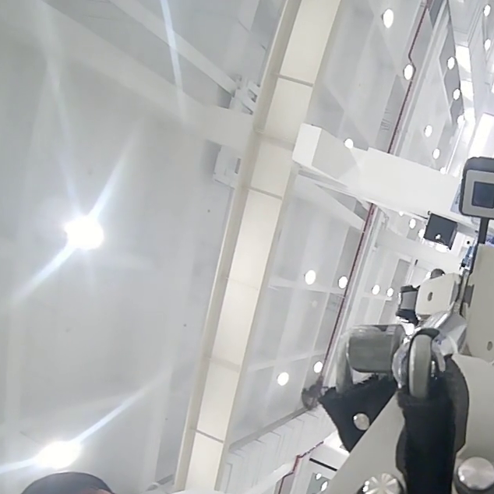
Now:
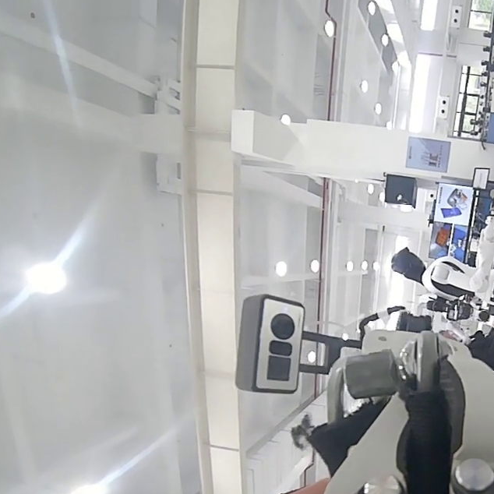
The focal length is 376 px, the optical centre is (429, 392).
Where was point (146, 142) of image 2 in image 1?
[214, 132]
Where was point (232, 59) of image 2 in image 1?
[313, 78]
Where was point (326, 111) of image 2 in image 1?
[387, 144]
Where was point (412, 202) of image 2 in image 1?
[449, 244]
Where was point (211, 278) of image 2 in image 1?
[242, 271]
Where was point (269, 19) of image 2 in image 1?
[356, 51]
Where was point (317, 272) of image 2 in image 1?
[343, 288]
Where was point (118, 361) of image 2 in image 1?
[131, 328]
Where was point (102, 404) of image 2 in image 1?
[103, 365]
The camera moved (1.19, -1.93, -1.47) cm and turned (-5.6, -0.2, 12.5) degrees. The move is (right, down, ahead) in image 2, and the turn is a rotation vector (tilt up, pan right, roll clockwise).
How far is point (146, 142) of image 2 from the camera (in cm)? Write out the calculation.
Match in image 1: (214, 132)
Lens distortion: too large to triangulate
Depth ~ 309.3 cm
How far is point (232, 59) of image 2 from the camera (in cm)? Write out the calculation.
Match in image 1: (313, 78)
Lens distortion: too large to triangulate
Depth ~ 321.1 cm
